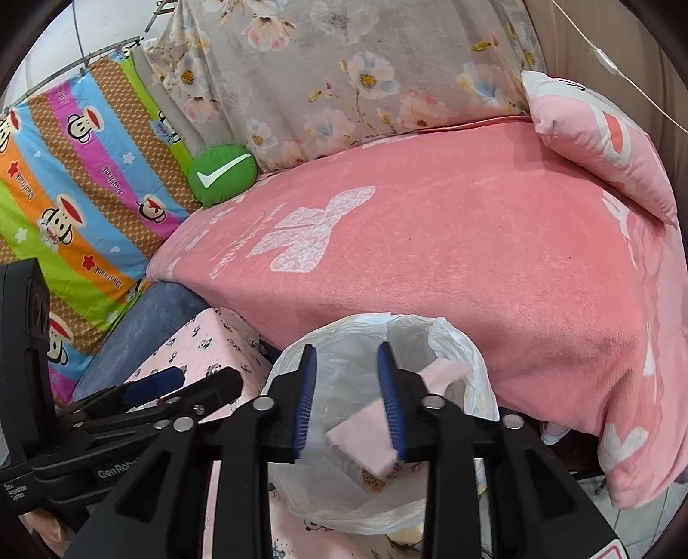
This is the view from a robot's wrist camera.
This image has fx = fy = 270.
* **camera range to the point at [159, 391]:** 16 centimeters
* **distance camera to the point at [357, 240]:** 42 centimeters
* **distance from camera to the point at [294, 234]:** 53 centimeters
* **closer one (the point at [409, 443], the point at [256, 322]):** the point at [409, 443]
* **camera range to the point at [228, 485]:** 5 centimeters
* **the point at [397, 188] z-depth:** 49 centimeters
